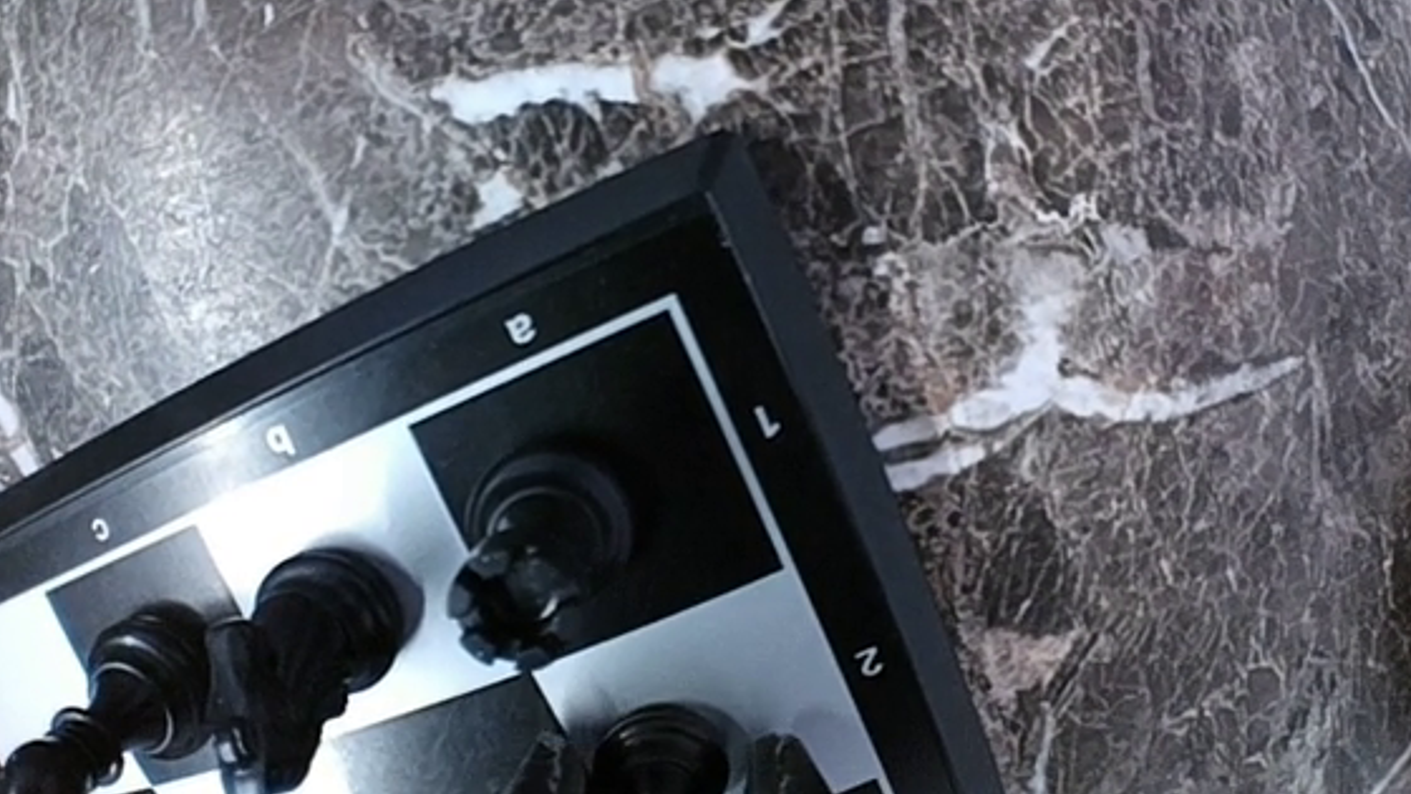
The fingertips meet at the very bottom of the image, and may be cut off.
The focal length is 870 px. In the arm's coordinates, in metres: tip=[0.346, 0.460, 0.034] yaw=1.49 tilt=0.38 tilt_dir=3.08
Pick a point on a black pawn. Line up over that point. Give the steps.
Black pawn: at (661, 770)
Going straight down, the gripper lands at: (665, 775)
Gap right in the picture ≈ -0.001 m
Gap up in the picture ≈ 0.003 m
Picture right, in the arm's axes = (cos(yaw), sin(yaw)) = (cos(1.49), sin(1.49)) = (0.081, 0.997)
Picture up, in the arm's axes = (-sin(yaw), cos(yaw)) = (-0.997, 0.081)
Move = gap right * picture right + gap up * picture up = -0.001 * (0.081, 0.997) + 0.003 * (-0.997, 0.081) = (-0.003, -0.001) m
New position = tip + move = (0.346, 0.460) + (-0.003, -0.001) = (0.343, 0.459) m
Length of the move = sqrt((-0.003)^2 + (-0.001)^2) = 0.003 m
Already lined up (within 0.02 m)? 0.003 < 0.02, so yes
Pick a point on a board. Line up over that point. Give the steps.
Board: at (638, 321)
Going straight down, the gripper lands at: (665, 775)
Gap right in the picture ≈ -0.003 m
Gap up in the picture ≈ 0.054 m
Picture right, in the arm's axes = (cos(yaw), sin(yaw)) = (cos(1.49), sin(1.49)) = (0.081, 0.997)
Picture up, in the arm's axes = (-sin(yaw), cos(yaw)) = (-0.997, 0.081)
Move = gap right * picture right + gap up * picture up = -0.003 * (0.081, 0.997) + 0.054 * (-0.997, 0.081) = (-0.054, 0.001) m
New position = tip + move = (0.346, 0.460) + (-0.054, 0.001) = (0.292, 0.461) m
Length of the move = sqrt((-0.054)^2 + 0.001^2) = 0.054 m
Already lined up (within 0.02 m)? 0.054 >= 0.02, so no
